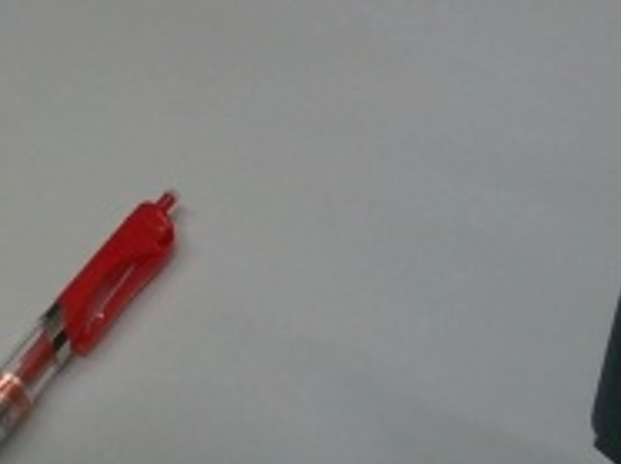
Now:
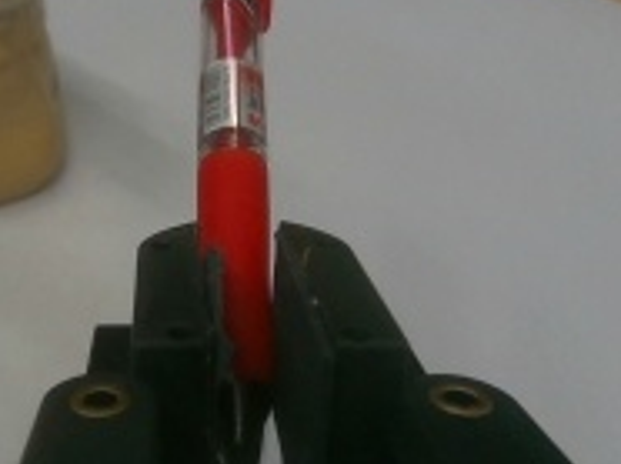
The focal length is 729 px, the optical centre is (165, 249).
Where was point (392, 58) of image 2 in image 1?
out of view
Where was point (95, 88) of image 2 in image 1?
out of view
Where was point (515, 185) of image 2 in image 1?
[260, 62]
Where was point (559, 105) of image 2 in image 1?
out of view
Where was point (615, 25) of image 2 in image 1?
out of view
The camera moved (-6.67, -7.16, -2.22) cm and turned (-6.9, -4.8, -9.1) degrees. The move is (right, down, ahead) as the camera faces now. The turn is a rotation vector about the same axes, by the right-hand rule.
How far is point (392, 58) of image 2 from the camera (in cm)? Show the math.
Same point in image 1: out of view, so can't triangulate
Depth by eye ≈ 34.6 cm
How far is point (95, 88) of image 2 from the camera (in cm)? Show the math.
Same point in image 1: out of view, so can't triangulate
Depth by eye ≈ 33.3 cm
